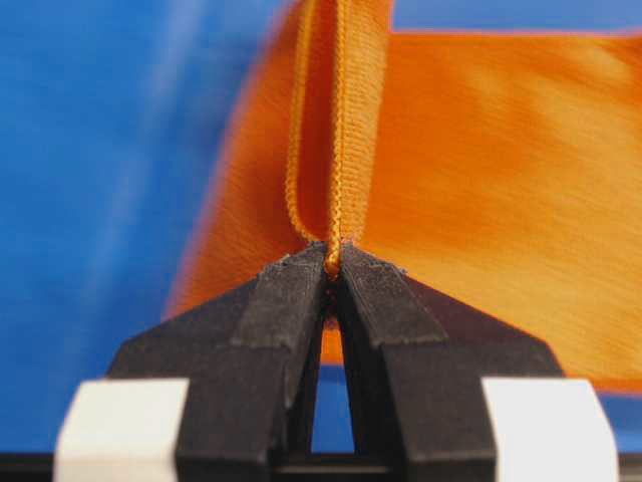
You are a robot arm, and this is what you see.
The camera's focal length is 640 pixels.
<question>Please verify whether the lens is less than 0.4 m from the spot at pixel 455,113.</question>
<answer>Yep.</answer>
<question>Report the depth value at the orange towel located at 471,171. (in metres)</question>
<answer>0.250 m.</answer>
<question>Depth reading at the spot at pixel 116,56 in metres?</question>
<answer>0.305 m.</answer>
